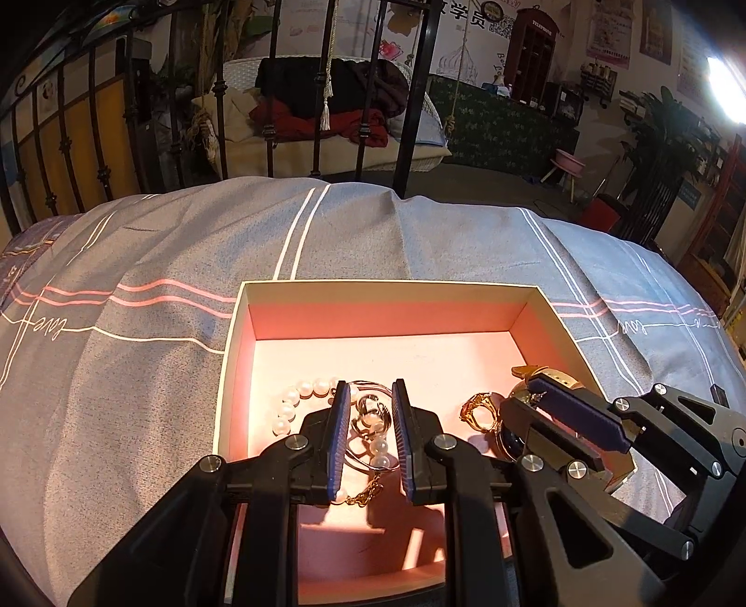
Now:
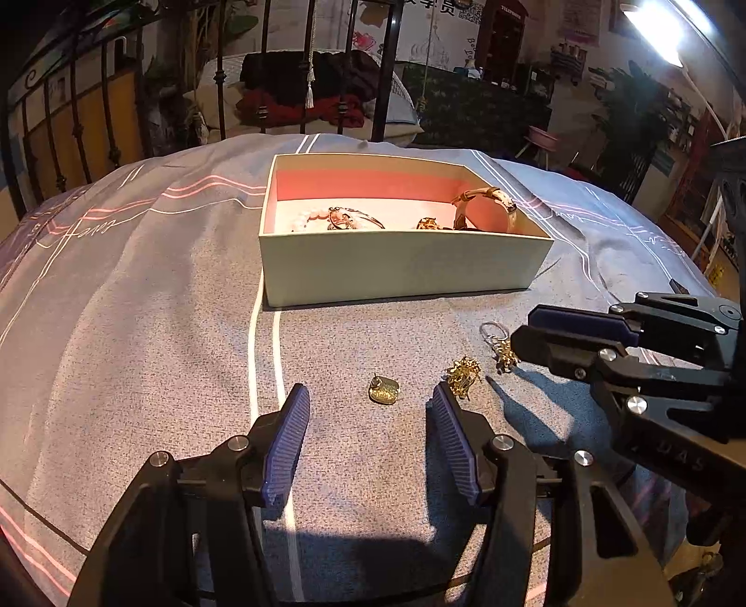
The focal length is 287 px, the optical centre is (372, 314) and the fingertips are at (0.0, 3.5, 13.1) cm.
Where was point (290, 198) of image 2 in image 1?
[272, 337]
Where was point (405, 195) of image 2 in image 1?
[443, 327]
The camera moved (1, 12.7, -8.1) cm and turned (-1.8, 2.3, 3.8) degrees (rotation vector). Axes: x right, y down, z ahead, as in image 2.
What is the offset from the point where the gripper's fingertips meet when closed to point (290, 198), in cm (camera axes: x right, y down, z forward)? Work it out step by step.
In image 1: (272, 337)
Lens distortion: too large to triangulate
Estimated depth: about 25.6 cm
Right of the camera: about -8.1 cm
Down from the camera: about -11.4 cm
Offset = (right, down, depth) - fingertips = (-8.1, -11.4, 25.6) - (0.0, 3.5, 13.1) = (-8.1, -14.9, 12.5) cm
Between the fingers? no
